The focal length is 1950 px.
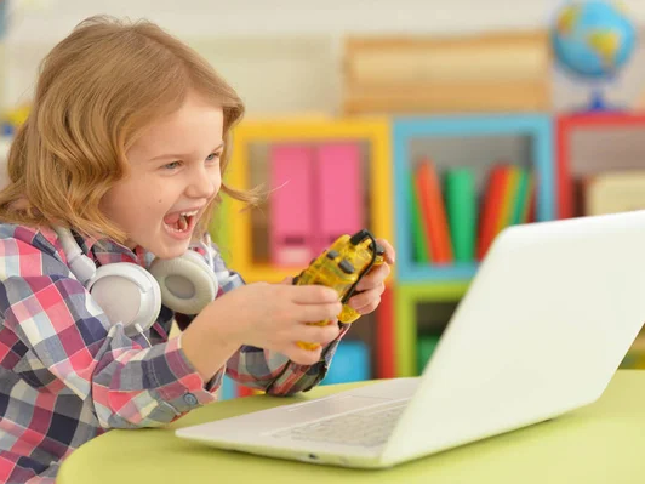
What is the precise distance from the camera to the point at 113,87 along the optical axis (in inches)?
77.1

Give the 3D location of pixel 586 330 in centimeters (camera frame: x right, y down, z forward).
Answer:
(21, 7, 157)

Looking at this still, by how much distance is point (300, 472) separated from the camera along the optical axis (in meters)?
1.41

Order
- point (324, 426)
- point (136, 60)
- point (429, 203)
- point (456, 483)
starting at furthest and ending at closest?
point (429, 203) > point (136, 60) > point (324, 426) > point (456, 483)

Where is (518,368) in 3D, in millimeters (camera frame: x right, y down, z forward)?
(149, 96, 1483)

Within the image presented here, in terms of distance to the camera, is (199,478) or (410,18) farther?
(410,18)

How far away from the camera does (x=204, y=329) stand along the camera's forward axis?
159cm

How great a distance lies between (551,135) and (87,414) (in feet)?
10.9

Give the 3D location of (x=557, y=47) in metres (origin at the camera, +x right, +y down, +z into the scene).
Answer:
(0.64, -0.53, 5.33)

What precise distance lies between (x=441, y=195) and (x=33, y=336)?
3.56 metres

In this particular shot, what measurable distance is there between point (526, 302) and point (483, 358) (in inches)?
2.1

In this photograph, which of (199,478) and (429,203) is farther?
(429,203)

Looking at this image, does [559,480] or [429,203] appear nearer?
[559,480]

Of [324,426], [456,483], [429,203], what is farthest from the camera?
[429,203]

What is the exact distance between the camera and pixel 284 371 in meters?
2.00

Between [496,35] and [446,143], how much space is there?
2.40 feet

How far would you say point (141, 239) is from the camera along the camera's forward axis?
2.04 metres

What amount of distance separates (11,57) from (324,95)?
926mm

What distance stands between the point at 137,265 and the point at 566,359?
554 millimetres

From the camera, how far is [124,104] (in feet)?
6.38

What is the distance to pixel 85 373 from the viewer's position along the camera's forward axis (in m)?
1.73

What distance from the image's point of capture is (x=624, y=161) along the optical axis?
5929 millimetres

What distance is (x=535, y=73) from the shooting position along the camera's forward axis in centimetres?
514
